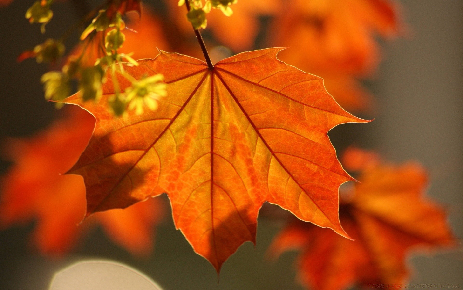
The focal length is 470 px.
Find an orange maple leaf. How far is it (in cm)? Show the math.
Position in the image: (220, 148)
Edges: (81, 155), (364, 120)
Size in the image = √((364 − 81)² + (155 − 120)²) = 285 px
Real size ≈ 9.7 cm
Distance = focal length × real size / size in the image = 470 × 9.7 / 285 = 16.0 cm
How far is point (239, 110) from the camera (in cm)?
16.5
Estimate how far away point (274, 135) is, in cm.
15.9
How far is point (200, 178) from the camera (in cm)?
16.3
